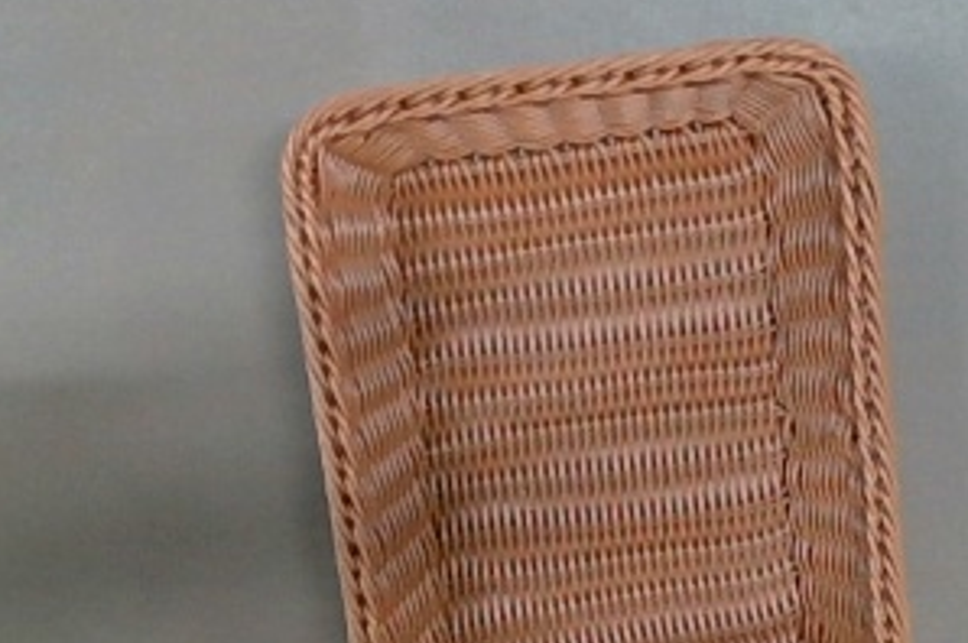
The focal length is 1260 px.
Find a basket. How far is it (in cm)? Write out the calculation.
Position in the image: (586, 79)
Edges: (327, 482), (888, 409)
Size in pixels = √((888 - 327)² + (482 - 409)²) = 566 px
Physical size ≈ 24.2 cm
Distance = focal length × physical size / size in pixels = 1260 × 24.2 / 566 = 53.9 cm
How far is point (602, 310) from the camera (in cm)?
58.9
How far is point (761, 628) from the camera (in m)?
0.616
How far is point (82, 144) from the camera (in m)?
0.582
